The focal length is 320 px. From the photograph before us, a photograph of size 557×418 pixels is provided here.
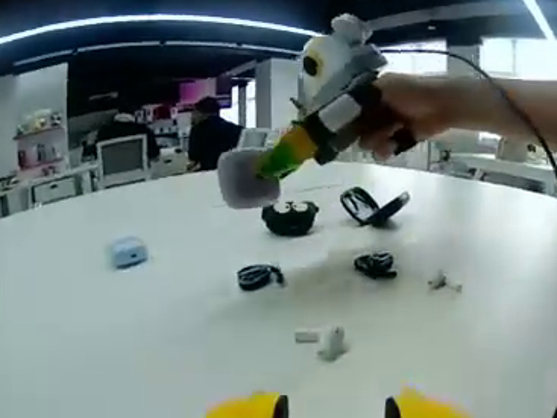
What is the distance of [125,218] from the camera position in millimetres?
567

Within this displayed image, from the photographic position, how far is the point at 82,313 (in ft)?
0.793

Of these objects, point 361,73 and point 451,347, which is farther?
point 361,73

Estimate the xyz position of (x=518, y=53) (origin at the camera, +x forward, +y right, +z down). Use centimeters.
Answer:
(327.5, 328.5, -240.9)

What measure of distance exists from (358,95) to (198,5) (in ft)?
13.666

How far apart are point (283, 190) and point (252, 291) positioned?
44.5 centimetres

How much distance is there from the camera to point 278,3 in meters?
3.611

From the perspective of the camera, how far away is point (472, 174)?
7.222 ft

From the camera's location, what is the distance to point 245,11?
3.770 meters

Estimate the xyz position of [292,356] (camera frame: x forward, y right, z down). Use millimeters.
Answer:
(185, 6, 91)

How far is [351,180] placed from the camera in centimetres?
81.5

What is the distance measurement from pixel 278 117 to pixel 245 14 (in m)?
2.607

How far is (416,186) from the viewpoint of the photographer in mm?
718

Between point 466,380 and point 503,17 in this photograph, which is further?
point 503,17

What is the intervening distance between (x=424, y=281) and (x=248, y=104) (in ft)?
21.511

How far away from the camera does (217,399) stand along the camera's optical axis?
5.98 inches

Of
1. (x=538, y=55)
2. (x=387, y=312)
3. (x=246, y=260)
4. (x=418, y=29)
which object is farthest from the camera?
(x=418, y=29)

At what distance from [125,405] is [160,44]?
5563mm

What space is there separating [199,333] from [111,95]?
21.405 feet

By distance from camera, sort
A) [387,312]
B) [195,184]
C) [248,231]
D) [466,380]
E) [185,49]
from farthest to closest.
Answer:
[185,49]
[195,184]
[248,231]
[387,312]
[466,380]

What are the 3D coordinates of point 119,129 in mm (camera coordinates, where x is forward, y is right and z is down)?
(2366, -1332, -667)

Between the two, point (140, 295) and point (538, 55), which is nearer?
point (140, 295)

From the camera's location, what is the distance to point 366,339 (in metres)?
0.194
